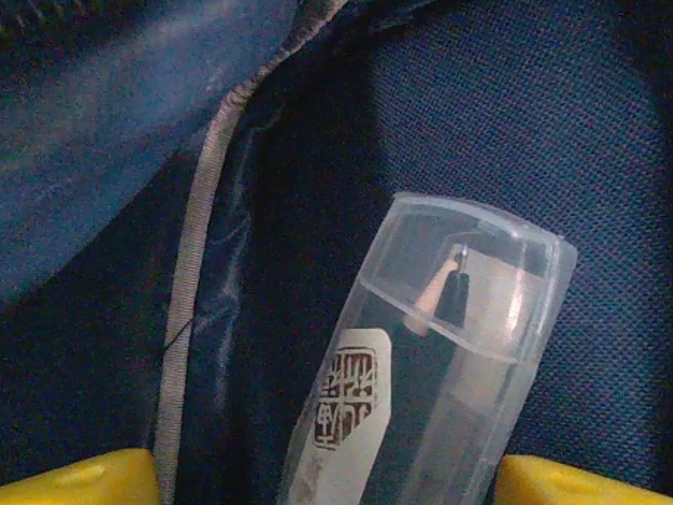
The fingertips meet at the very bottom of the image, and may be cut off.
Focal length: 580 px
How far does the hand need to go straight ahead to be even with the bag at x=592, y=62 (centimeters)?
3.7 cm.
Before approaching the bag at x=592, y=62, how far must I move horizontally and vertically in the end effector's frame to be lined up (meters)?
0.046 m right, 0.061 m up.
